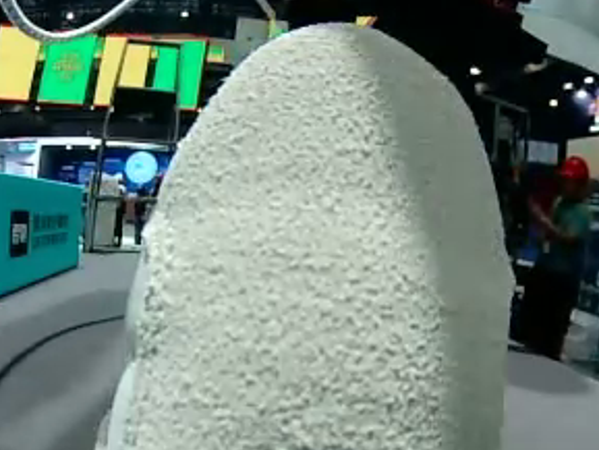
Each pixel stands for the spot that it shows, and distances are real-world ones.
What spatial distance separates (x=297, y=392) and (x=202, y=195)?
33 millimetres

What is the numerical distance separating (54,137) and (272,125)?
584.8 centimetres

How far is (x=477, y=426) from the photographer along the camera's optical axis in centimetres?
5.6

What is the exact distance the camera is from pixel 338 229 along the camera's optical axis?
6.3 centimetres

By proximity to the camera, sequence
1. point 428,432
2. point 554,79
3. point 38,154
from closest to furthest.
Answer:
point 428,432
point 554,79
point 38,154

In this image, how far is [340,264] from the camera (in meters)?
0.061

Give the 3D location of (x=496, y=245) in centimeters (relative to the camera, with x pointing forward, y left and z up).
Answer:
(6.8, -3.3, -0.2)

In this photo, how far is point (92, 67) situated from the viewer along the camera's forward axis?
495.3 cm

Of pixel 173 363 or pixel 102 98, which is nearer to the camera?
pixel 173 363

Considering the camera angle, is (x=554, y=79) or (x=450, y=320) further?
(x=554, y=79)

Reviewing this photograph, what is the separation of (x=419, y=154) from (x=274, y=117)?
0.078ft

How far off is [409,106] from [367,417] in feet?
0.165

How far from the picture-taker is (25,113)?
15.474 ft

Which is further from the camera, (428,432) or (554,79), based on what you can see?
(554,79)

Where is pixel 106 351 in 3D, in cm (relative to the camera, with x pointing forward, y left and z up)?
(28.5, 14.0, -8.6)

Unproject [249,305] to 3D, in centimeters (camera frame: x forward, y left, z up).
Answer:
(6.0, 0.7, -1.1)

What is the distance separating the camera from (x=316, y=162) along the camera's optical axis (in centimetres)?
6.7

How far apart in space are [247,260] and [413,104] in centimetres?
3.9

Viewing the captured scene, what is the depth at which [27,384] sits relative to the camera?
0.672ft

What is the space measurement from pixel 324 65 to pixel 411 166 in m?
0.023

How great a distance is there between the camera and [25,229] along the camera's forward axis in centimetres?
46.8

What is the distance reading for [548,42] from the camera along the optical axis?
436mm

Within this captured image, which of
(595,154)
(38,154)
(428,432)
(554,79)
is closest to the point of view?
(428,432)
